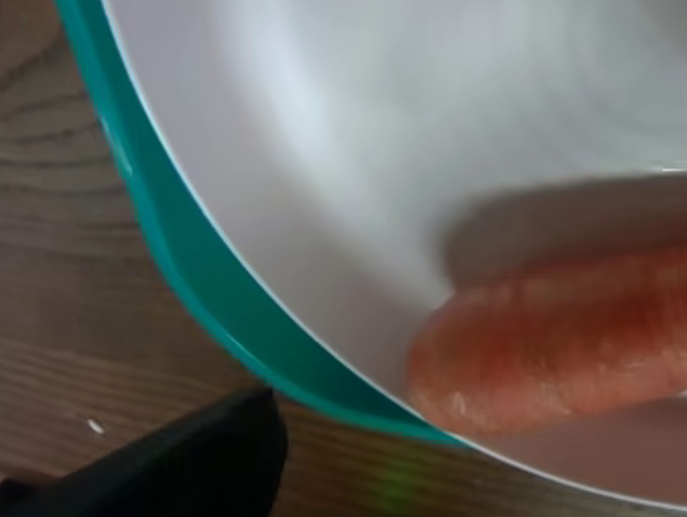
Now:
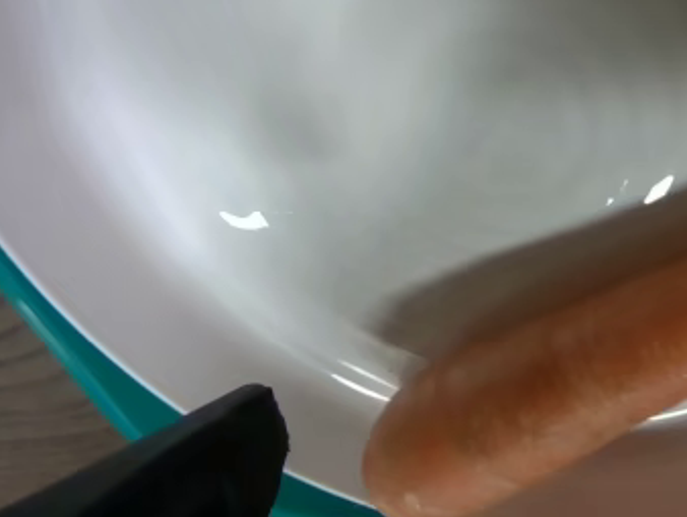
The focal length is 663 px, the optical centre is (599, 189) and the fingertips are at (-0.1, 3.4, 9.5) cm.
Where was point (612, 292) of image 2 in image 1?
out of view
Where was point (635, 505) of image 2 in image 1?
[663, 467]
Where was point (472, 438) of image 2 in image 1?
[545, 354]
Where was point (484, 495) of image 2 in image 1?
[533, 415]
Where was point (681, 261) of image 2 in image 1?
out of view
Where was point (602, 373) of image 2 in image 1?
out of view
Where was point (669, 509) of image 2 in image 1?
out of view
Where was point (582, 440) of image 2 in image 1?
[656, 383]
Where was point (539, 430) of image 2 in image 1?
[618, 362]
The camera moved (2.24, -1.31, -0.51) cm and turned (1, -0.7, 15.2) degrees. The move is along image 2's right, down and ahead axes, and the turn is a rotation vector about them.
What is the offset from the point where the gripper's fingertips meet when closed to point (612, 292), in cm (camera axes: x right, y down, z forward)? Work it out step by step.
In image 1: out of view, so can't triangulate
Depth: about 11.7 cm
Right of the camera = (x - centre x) * depth / focal length = (612 - 599) * 11.7 / 663 = 0.2 cm
Down from the camera = (y - centre y) * depth / focal length = (292 - 189) * 11.7 / 663 = 1.8 cm
From the fingertips = (right, down, depth) - fingertips = (0.2, 1.8, 11.7) - (-0.1, 3.4, 9.5) = (0.3, -1.6, 2.2) cm
Would closing now pinch that exact spot? no
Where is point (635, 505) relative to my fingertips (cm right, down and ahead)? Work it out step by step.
In image 1: (663, 467)
Lens distortion: small
Corrected for the turn = (663, 467) rotated by (-1, 0.7, -15.2) degrees = (744, 453)
Disparity in x = 744 - 635 = 109 px
Pixels from centre = 744 - 599 = 145 px
Depth = (focal length * move right - pixels from centre * move ahead) / disparity = (663 * 2.24 - 145 * (-0.51)) / 109 = (1485.12 - (-73.95)) / 109 = 1559.07 / 109 = 14.3 cm
Right of the camera = (x - centre x) * depth / focal length = (635 - 599) * 14.3 / 663 = 0.8 cm
Down from the camera = (y - centre y) * depth / focal length = (505 - 189) * 14.3 / 663 = 6.8 cm
From the fingertips = (right, down, depth) - fingertips = (0.8, 6.8, 14.3) - (-0.1, 3.4, 9.5) = (0.9, 3.4, 4.8) cm
Would closing now pinch that exact spot? no
